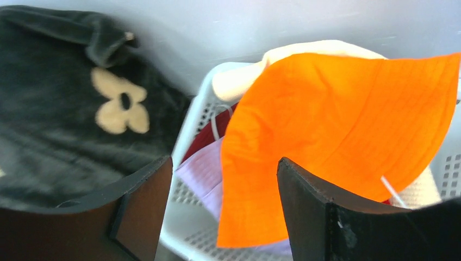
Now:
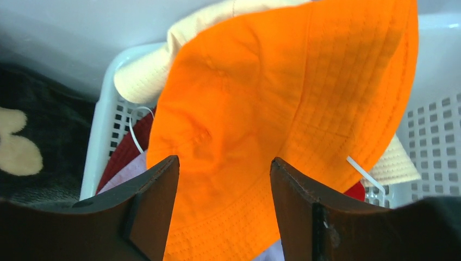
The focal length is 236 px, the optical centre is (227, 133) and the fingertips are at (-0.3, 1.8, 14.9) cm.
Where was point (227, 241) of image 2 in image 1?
[272, 218]
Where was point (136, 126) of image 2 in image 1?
[216, 119]
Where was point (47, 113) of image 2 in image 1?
[154, 93]
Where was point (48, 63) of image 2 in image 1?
[163, 58]
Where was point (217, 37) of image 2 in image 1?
[298, 67]
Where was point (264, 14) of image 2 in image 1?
[342, 58]
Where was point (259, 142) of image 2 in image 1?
[311, 150]
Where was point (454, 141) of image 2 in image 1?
out of view
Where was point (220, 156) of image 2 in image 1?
[278, 154]
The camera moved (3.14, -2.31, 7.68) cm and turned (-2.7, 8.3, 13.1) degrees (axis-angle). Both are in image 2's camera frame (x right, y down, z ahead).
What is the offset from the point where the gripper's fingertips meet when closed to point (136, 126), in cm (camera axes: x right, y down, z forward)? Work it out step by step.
Same point in image 1: (216, 119)
Lens distortion: small
Without the rotation = (216, 119) rotated by (2.7, -8.3, -13.1) degrees = (177, 114)
Disparity in x = 177 − 136 = 41 px
Pixels from centre = 177 − 227 = -50 px
Depth = (focal length × move right − pixels from centre × move ahead) / disparity = (236 × 3.14 − (-50) × 7.68) / 41 = (741.04 − (-384)) / 41 = 1125.04 / 41 = 27.4 cm
Right of the camera = (x − centre x) × depth / focal length = (136 − 227) × 27.4 / 236 = -10.6 cm
Down from the camera = (y − centre y) × depth / focal length = (126 − 133) × 27.4 / 236 = -0.8 cm
From the fingertips = (right, down, depth) − fingertips = (-10.6, -0.8, 27.4) − (-0.3, 1.8, 14.9) = (-10.3, -2.6, 12.5) cm
Between the fingers? no
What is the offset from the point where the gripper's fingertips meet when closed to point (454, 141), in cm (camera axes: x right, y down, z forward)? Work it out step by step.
Same point in image 1: out of view, so can't triangulate
Estimated depth ≈ 18.6 cm
Right of the camera ≈ 18.2 cm
Down from the camera ≈ 0.6 cm
From the fingertips = (right, down, depth) − fingertips = (18.2, 0.6, 18.6) − (-0.3, 1.8, 14.9) = (18.5, -1.2, 3.7) cm
Between the fingers? no
